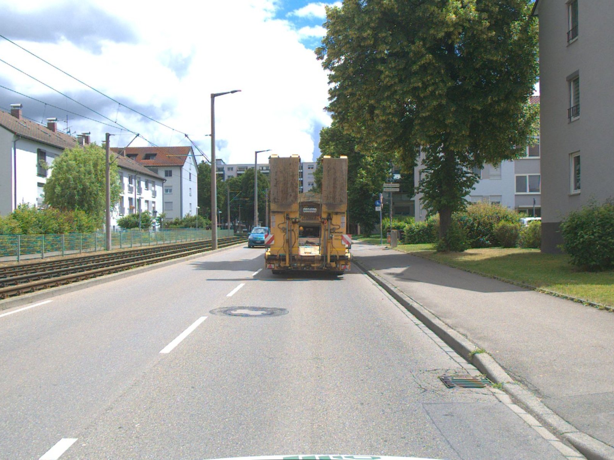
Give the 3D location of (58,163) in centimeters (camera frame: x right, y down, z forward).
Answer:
(-1974, -503, 4889)

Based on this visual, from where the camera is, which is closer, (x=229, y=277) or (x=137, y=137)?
(x=229, y=277)

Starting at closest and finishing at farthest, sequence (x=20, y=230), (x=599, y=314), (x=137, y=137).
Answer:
(x=599, y=314) → (x=20, y=230) → (x=137, y=137)

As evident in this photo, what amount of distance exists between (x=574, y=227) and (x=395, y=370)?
10835mm

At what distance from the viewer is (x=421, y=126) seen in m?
24.4

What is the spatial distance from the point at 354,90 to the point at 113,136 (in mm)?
20714

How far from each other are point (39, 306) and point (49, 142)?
47400 millimetres

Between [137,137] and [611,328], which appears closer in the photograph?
[611,328]

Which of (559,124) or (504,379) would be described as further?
(559,124)

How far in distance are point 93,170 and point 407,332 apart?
1741 inches

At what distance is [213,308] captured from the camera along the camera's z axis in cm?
1143

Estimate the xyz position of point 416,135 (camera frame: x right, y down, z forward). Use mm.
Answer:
(4348, -3564, 24588)

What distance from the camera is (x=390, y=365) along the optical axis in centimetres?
692

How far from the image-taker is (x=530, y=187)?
1937 inches

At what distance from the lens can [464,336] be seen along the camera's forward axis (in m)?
8.15

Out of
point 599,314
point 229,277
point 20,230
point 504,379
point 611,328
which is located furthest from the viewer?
point 20,230

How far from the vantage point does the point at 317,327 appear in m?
9.60

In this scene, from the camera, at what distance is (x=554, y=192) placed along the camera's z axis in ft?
77.6

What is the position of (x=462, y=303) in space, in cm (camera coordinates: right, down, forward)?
(288, 129, 1155)

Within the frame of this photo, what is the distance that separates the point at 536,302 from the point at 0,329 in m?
8.87

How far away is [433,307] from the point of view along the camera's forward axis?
1095cm

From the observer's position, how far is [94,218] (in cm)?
4239

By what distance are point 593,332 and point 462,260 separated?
15586 millimetres
